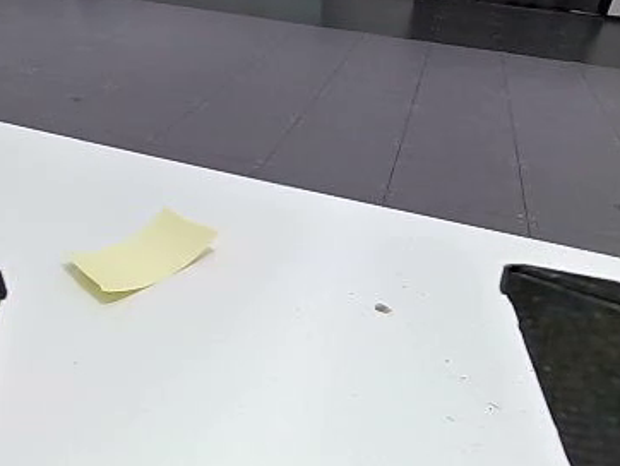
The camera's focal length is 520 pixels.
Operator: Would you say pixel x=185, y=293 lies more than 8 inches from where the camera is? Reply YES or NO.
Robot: YES
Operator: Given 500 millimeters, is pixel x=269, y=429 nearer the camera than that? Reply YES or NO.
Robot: YES
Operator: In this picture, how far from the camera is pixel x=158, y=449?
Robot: 23.6 centimeters
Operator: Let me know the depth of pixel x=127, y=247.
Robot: 37.2 centimeters
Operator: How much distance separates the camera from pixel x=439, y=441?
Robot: 25.8 centimeters
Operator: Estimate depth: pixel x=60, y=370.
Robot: 27.2 centimeters
